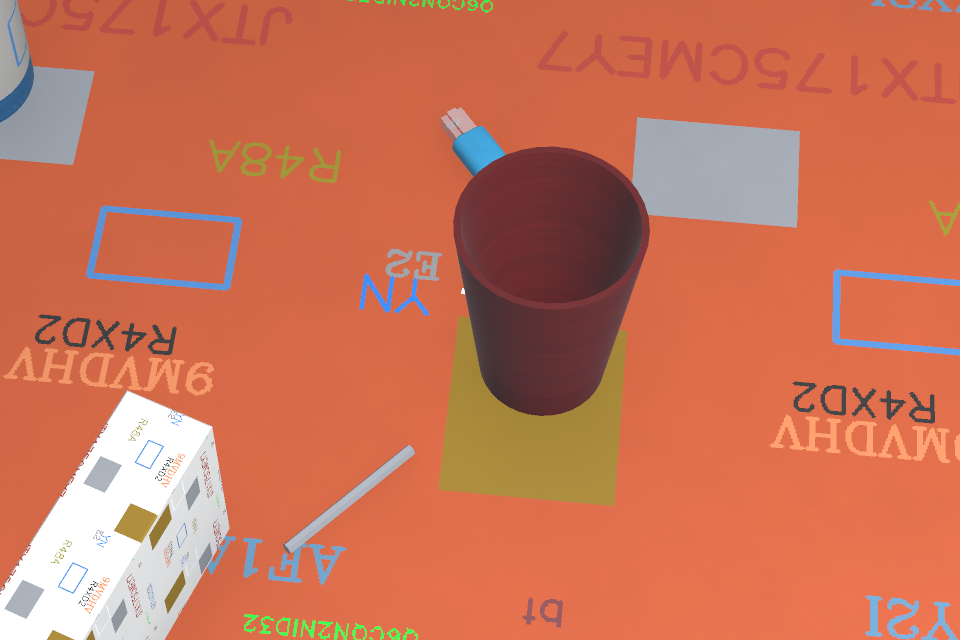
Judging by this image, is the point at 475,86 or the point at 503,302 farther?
the point at 475,86

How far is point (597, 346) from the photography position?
97.4 cm

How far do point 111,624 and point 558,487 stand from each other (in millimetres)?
212

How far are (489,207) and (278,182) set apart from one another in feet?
0.484

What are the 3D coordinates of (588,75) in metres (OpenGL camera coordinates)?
(0.052, 0.117, -1.122)

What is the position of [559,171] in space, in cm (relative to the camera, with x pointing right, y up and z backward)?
(3.3, 6.2, -97.5)

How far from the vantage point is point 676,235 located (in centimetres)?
107.4

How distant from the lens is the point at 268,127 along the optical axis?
1104mm

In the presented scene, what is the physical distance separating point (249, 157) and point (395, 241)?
8.4 cm

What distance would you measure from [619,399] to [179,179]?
0.232 meters

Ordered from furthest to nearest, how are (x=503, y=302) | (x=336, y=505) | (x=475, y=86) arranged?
1. (x=475, y=86)
2. (x=336, y=505)
3. (x=503, y=302)

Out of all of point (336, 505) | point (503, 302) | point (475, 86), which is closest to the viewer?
point (503, 302)

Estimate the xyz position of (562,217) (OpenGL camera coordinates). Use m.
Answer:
(0.035, 0.044, -0.998)

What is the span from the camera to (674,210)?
108.2 cm

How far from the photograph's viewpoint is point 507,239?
100.3 cm

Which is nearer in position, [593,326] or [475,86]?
[593,326]

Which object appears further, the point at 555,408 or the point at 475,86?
the point at 475,86

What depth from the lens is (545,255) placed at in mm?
1018

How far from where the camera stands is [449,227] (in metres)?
1.075

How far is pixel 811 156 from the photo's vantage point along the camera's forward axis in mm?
1099

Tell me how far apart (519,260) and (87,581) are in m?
0.249

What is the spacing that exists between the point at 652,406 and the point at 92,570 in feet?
0.890

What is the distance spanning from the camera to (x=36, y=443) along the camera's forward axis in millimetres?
1012
